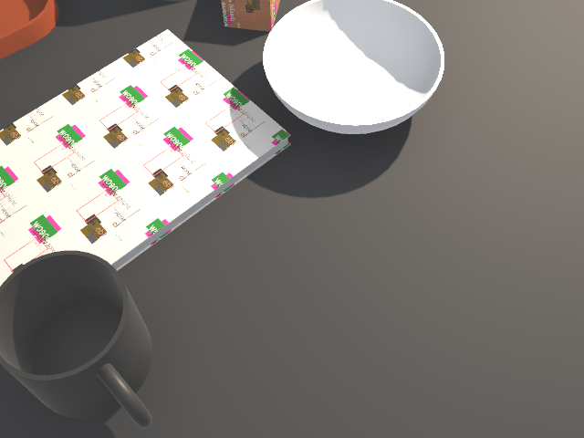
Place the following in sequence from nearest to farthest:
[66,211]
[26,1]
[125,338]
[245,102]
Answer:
[125,338], [66,211], [245,102], [26,1]

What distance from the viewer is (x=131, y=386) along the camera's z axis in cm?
45.9

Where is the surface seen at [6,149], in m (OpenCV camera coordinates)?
(-0.232, -0.057, 0.567)

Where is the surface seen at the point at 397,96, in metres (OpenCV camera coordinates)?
(0.090, -0.105, 0.597)

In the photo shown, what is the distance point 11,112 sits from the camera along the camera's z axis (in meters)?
0.604

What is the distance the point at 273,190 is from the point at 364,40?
0.172 metres

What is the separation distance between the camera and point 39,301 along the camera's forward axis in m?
0.468

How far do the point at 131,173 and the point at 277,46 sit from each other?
165mm

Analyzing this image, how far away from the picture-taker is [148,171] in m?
0.552

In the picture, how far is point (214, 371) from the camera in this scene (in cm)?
47.7

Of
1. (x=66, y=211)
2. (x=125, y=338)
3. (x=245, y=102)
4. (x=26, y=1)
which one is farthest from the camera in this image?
(x=26, y=1)

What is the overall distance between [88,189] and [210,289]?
0.424 feet

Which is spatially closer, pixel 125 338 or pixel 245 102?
pixel 125 338

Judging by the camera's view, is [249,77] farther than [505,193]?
Yes

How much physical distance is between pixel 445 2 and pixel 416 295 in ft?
1.026

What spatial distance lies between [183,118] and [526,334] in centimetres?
31.6

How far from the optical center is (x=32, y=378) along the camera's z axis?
15.65 inches

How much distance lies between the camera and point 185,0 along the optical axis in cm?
67.4

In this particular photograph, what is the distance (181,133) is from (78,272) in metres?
0.161

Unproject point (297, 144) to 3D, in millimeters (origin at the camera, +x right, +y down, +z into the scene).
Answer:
(5, -62, 578)

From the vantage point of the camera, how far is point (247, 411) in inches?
18.17

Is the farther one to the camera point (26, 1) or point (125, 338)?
point (26, 1)

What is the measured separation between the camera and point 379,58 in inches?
24.35
